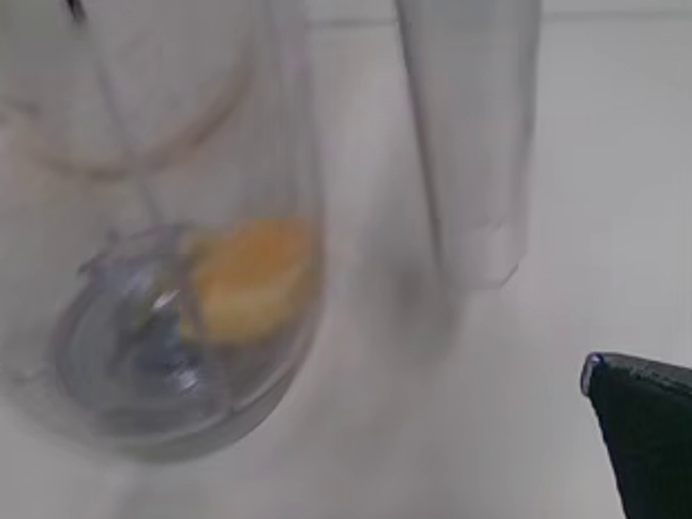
> 23 in — is pixel (210, 468) closer than that to the camera? True or false?
True.
> the camera and pixel (167, 506) less than 20 in apart? True or false?
True.
> Does the camera see pixel (303, 339) from a shorter distance than pixel (677, 406)? True or false?
False.
